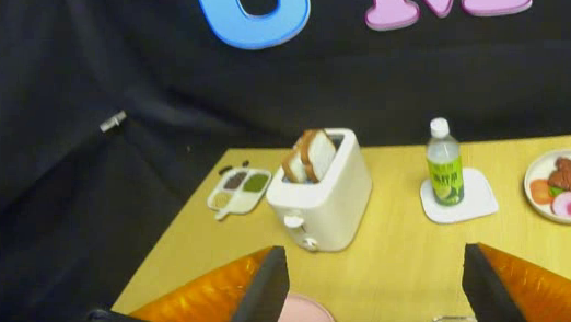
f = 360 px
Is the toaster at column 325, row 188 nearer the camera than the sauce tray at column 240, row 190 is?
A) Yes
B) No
A)
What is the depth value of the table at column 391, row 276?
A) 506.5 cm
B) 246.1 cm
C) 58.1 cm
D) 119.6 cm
C)
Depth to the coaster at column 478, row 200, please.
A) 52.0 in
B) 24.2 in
B)
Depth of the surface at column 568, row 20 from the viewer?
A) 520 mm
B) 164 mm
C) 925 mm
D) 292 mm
A)
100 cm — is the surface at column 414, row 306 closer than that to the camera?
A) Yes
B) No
A)
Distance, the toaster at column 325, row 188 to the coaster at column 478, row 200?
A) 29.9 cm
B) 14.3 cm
A)
